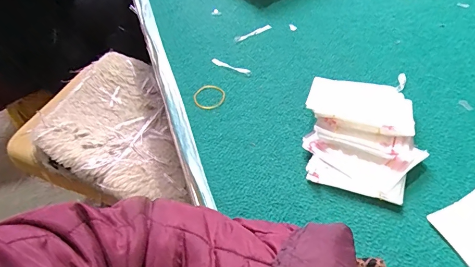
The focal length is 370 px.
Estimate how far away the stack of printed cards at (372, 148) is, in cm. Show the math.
Edge pixels: (399, 74), (399, 205)
Actual size: about 14.5 cm
Apparent size = 205 - 74 = 131 px
Depth = focal length * actual size / apparent size = 370 * 14.5 / 131 = 41.0 cm
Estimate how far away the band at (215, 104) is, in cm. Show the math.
Edge pixels: (192, 97), (225, 97)
Actual size: about 4.4 cm
Apparent size = 225 - 192 = 33 px
Depth = focal length * actual size / apparent size = 370 * 4.4 / 33 = 49.3 cm
